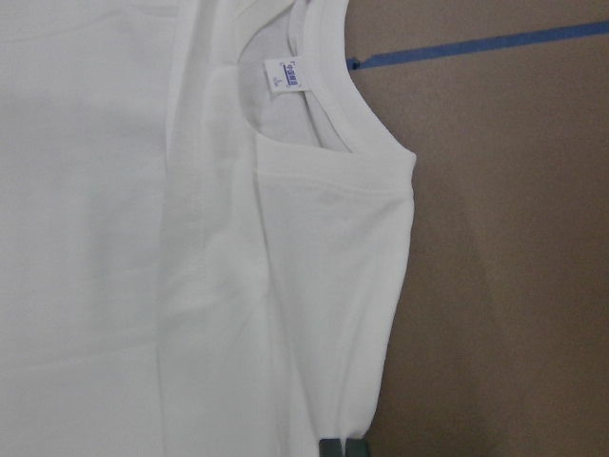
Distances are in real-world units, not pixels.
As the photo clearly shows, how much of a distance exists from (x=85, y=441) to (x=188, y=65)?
0.739 ft

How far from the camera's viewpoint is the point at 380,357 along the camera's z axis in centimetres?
18.9

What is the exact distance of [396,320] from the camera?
0.23 metres

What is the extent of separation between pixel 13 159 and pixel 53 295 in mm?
98

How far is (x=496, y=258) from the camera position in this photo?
0.775 ft

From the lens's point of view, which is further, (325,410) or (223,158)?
(223,158)

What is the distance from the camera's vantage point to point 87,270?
0.818ft

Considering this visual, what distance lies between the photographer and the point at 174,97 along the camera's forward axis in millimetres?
278

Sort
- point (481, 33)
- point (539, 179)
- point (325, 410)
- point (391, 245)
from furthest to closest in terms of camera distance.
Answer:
point (481, 33) → point (539, 179) → point (391, 245) → point (325, 410)

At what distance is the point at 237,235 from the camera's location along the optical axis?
23.7 centimetres

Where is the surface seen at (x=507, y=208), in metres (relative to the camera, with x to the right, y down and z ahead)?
(0.113, -0.010, 0.245)

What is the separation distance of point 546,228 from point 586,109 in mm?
85

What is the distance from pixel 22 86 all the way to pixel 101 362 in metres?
0.20

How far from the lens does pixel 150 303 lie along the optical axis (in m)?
0.24

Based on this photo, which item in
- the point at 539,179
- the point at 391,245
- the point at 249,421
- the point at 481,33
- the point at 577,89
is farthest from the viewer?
the point at 481,33

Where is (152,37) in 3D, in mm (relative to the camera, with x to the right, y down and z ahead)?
(-108, -133, 309)

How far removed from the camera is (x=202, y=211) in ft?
0.81

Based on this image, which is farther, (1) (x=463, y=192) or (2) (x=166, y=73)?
(2) (x=166, y=73)

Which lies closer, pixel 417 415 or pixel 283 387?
pixel 283 387

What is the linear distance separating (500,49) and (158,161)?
0.23 meters

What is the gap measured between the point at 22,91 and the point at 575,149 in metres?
0.35

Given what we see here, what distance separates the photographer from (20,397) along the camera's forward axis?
0.23 meters

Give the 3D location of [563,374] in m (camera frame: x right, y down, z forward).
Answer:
(0.125, 0.072, 0.213)
